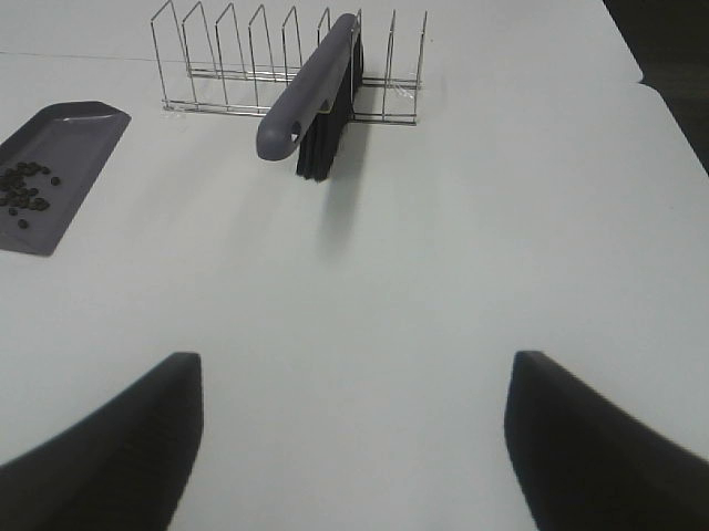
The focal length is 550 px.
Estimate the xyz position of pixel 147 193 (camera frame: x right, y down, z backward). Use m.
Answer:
(-0.209, -0.054, -0.561)

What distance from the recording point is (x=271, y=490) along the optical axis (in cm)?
36.3

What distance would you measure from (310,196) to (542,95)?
0.335 metres

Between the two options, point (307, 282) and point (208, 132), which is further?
point (208, 132)

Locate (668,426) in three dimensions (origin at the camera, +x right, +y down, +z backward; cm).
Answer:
(22.1, 12.7, -39.4)

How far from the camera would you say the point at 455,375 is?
0.421 m

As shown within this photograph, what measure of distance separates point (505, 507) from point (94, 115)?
590 mm

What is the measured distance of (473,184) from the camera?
574 mm

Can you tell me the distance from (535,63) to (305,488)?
62.0cm

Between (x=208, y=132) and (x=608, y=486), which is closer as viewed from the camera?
(x=608, y=486)

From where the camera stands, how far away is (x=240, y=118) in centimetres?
65.3

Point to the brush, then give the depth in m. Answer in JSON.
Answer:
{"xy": [310, 94], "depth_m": 0.461}

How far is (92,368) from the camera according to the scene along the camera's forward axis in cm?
42.3

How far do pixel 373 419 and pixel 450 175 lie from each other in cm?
28.7

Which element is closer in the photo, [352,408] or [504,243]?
[352,408]

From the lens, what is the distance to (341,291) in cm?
47.6

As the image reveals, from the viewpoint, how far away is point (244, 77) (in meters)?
0.718

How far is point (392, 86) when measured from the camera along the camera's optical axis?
2.314ft
